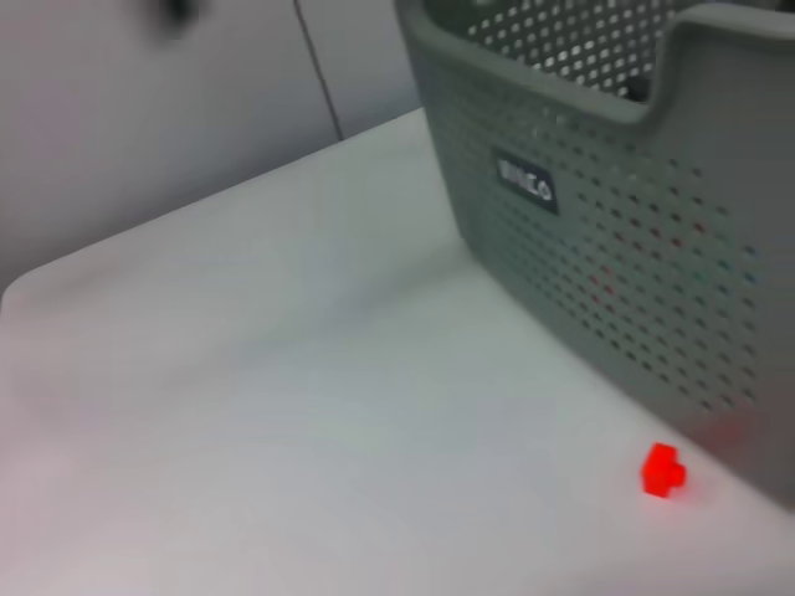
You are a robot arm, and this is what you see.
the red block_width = 1.8 cm
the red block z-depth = 30.2 cm
